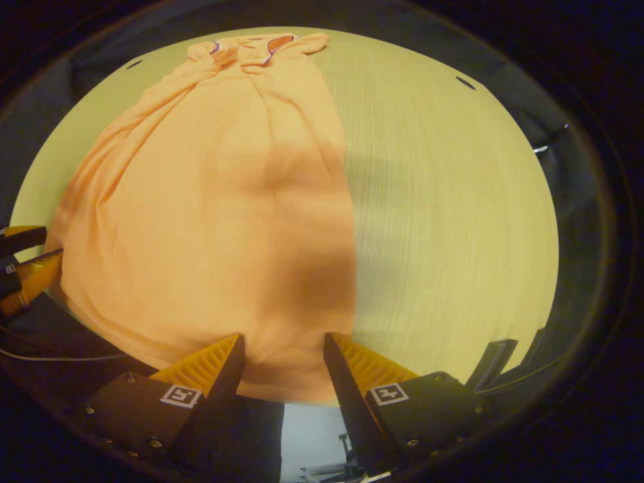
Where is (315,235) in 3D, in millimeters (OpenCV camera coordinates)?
(-4, -4, 145)

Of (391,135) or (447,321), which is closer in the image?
(447,321)

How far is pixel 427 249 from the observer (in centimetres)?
15.6

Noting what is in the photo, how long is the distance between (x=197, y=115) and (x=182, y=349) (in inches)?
9.52

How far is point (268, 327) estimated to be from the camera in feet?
0.43

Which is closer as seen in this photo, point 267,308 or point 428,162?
point 267,308

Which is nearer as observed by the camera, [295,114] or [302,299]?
[302,299]

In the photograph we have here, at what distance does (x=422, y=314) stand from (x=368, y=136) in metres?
0.17

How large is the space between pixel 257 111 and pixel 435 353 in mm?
287

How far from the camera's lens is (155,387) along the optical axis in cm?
4.8

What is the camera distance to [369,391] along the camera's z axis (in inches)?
2.68

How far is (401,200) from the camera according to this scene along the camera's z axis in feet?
0.53

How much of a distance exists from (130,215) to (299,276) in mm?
150

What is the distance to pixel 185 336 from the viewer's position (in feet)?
0.40

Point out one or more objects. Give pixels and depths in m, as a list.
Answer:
- shirt (216, 201): 0.138 m

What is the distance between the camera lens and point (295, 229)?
14.4 centimetres

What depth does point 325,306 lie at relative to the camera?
0.455 ft

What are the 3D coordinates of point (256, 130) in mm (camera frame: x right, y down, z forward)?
(-51, -108, 155)
